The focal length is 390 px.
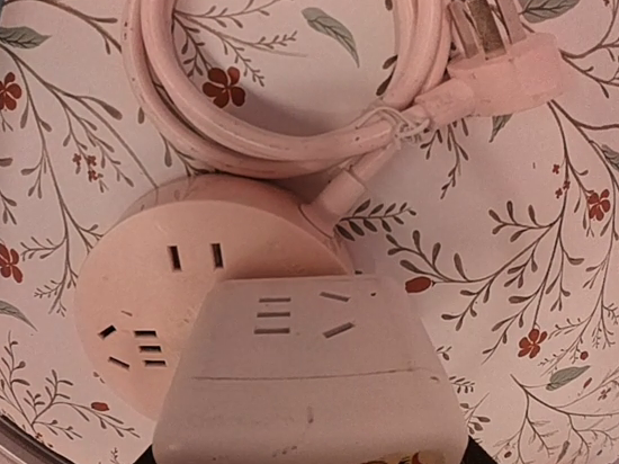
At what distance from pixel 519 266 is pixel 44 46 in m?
0.206

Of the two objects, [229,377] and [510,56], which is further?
[510,56]

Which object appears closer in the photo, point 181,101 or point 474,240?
point 181,101

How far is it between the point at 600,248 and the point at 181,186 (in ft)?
0.604

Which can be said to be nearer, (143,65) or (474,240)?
(143,65)

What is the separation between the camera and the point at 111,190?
12.5 cm

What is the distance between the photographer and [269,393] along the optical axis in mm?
62

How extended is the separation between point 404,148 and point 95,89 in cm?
10.9

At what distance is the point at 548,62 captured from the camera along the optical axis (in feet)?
0.317

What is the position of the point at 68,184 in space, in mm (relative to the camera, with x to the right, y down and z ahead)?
(-90, -18, 123)

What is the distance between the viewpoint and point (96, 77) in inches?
4.33

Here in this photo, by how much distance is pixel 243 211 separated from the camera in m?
0.101

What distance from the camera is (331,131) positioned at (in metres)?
0.123

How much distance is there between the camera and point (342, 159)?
0.370 ft

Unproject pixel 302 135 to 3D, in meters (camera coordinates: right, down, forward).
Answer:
(-0.002, -0.031, 0.123)

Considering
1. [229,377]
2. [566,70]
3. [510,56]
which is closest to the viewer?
[229,377]

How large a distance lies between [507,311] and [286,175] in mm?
117

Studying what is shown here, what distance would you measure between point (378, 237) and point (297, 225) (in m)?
0.045

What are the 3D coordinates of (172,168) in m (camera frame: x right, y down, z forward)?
(-0.047, -0.022, 0.124)

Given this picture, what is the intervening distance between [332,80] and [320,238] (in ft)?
0.169

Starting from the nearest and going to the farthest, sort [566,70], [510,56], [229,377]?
[229,377] → [510,56] → [566,70]

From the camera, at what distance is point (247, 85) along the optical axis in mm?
116

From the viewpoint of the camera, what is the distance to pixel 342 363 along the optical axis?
0.227 ft
